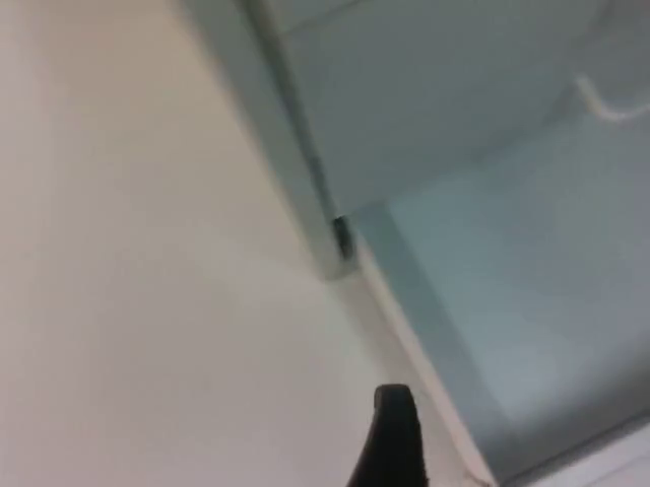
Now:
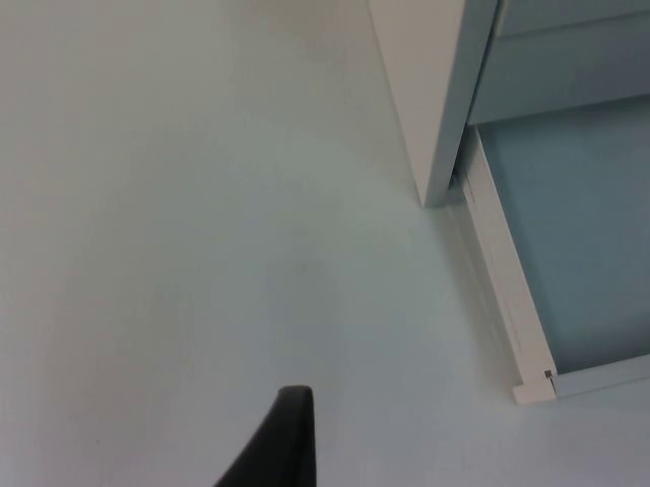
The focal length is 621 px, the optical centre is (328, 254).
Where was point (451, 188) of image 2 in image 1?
[348, 258]
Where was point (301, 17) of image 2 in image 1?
[139, 76]
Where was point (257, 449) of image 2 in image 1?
on the gripper
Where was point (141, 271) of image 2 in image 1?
[18, 434]
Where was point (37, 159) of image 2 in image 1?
out of view
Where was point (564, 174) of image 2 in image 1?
[465, 209]
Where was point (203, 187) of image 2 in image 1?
[68, 313]
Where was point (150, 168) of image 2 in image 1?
[3, 304]
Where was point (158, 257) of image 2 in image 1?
[34, 412]
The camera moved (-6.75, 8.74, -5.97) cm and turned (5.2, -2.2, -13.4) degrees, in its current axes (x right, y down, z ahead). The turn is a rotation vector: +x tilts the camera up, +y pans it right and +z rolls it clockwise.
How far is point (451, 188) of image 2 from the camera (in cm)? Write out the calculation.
In image 1: (348, 258)
Lens distortion: small
With the camera's turn undone = (348, 258) rotated by (-5.2, 2.2, 13.4) degrees = (364, 321)
Shift in y = 321 − 188 = 133 px
Pixels from centre = 321 − 254 = 67 px
Depth = (focal length × move down − pixels from centre × move ahead) / shift = (621 × 8.74 − 67 × (-5.97)) / 133 = (5427.54 − (-399.99)) / 133 = 5827.53 / 133 = 43.8 cm
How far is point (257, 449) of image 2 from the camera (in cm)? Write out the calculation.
In image 1: it moves with the camera, so can't triangulate
Depth by eye ≈ 9.3 cm
